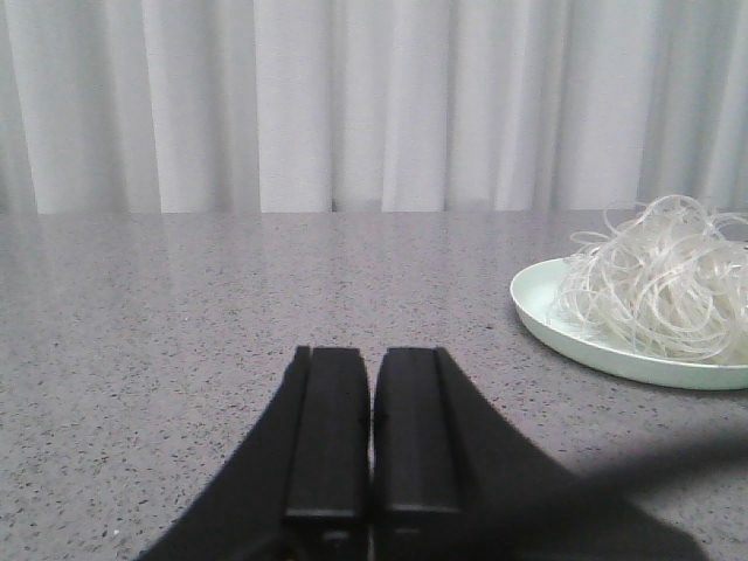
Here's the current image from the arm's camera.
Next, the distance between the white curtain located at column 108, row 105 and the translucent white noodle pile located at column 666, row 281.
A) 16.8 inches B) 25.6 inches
B) 25.6 inches
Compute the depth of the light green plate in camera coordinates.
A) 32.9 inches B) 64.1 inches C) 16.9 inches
C) 16.9 inches
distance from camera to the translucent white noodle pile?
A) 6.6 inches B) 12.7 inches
B) 12.7 inches
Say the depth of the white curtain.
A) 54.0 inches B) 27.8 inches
B) 27.8 inches
